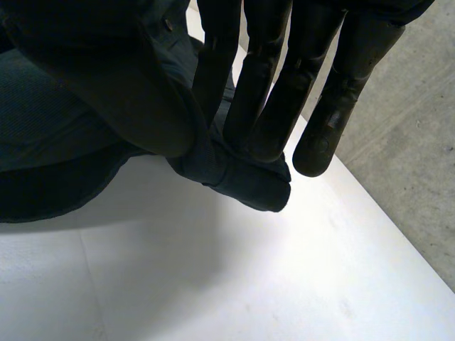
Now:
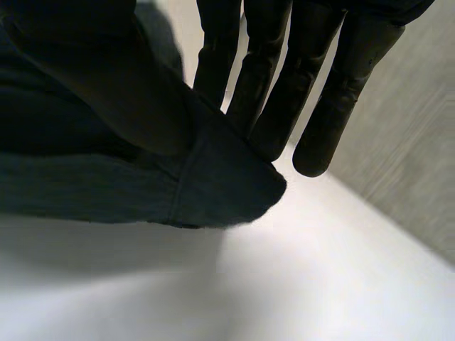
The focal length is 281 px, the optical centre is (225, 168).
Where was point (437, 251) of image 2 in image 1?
[397, 220]
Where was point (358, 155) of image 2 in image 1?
[350, 120]
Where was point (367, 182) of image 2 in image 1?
[351, 147]
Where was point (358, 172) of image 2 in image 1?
[345, 136]
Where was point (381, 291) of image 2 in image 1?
[337, 240]
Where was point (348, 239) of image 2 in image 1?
[319, 191]
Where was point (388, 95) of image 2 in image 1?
[395, 63]
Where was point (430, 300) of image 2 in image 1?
[377, 256]
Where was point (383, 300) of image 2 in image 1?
[337, 247]
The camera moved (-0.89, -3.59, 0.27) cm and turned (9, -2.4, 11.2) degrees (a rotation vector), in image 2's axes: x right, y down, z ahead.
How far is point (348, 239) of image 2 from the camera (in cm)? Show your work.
Match in image 1: (319, 191)
Lens distortion: small
With the camera's turn undone = (319, 191) rotated by (-9, 2.4, -11.2) degrees = (342, 216)
Shift in y = 216 - 239 = -23 px
Pixels from centre = 216 - 168 = 48 px
Depth = (focal length * move down - pixels from centre * move ahead) / shift = (281 * (-3.59) - 48 * 0.27) / (-23) = (-1008.79 - 12.96) / (-23) = -1021.75 / (-23) = 44.4 cm
